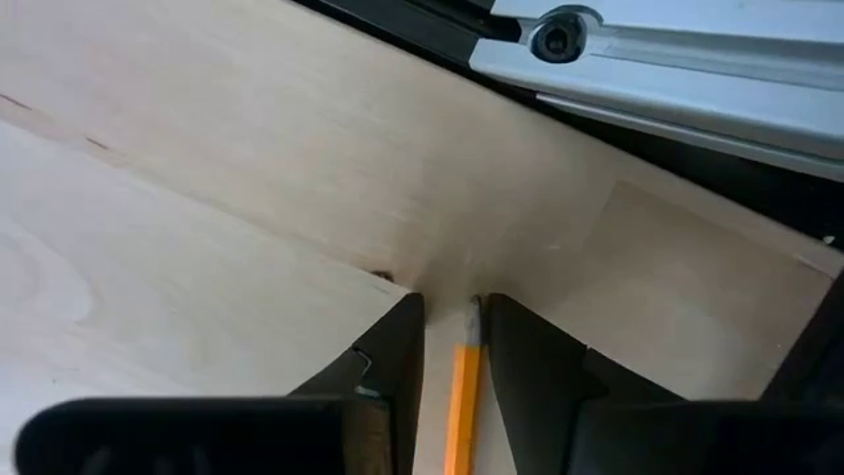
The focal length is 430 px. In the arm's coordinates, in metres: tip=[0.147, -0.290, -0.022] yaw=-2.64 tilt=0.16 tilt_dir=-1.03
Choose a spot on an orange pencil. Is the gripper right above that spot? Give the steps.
Orange pencil: pixel (467, 351)
Going straight down, the gripper lands at: (464, 315)
Error right in the picture ~ 0.001 m
Error up in the picture ~ -0.009 m
Picture right, in the arm's axes = (cos(yaw), sin(yaw)) = (cos(-2.64), sin(-2.64)) = (-0.877, -0.481)
Picture up, in the arm's axes = (-sin(yaw), cos(yaw)) = (0.481, -0.877)
Move = error right * picture right + error up * picture up = 0.001 * (-0.877, -0.481) + (-0.009) * (0.481, -0.877) = (-0.005, 0.007) m
New position = tip + move = (0.147, -0.290) + (-0.005, 0.007) = (0.142, -0.283) m
Distance to move = sqrt((-0.005)**2 + 0.007**2) = 0.009 m
Lined up (within 0.02 m)? 0.009 < 0.02, so yes
